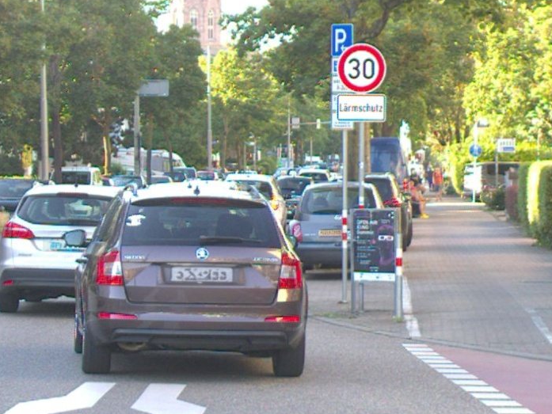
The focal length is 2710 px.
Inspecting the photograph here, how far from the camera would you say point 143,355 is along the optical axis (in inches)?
797

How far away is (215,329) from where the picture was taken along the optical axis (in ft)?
65.2

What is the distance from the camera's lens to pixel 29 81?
78.4 m

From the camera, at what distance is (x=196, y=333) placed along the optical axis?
19855mm

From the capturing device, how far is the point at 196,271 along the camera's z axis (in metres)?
19.9

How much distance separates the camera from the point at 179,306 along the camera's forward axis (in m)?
20.0

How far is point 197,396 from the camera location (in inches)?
772

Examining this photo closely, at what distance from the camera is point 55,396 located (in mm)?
19261
